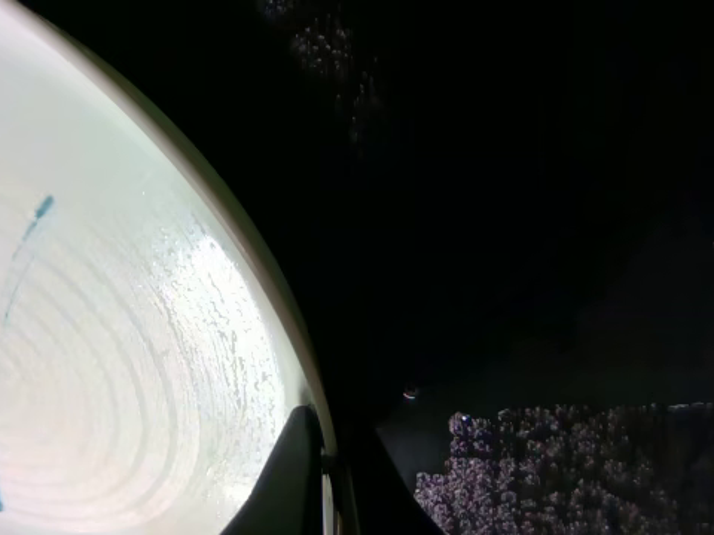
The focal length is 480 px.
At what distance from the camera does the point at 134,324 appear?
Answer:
11.3 centimetres
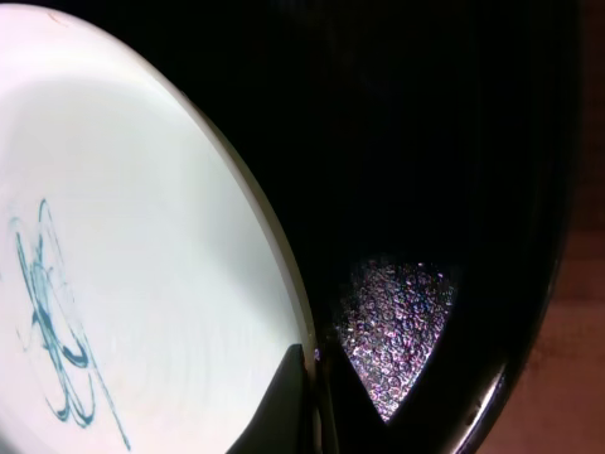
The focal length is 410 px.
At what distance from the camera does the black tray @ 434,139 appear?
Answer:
11.0 centimetres
